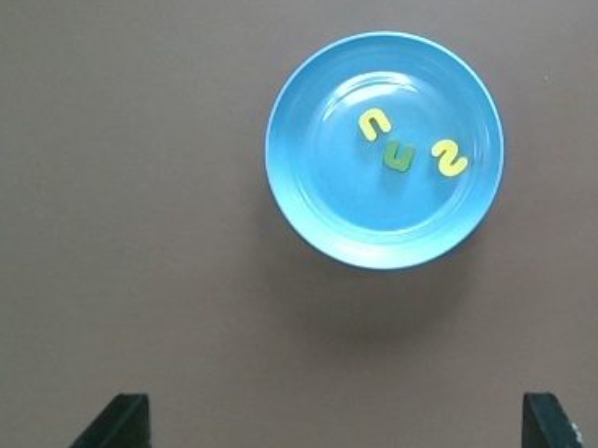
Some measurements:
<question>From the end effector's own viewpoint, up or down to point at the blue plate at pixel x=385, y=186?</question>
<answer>Up</answer>
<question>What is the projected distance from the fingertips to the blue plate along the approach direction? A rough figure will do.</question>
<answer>38 centimeters</answer>
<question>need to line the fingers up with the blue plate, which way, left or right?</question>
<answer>Right</answer>
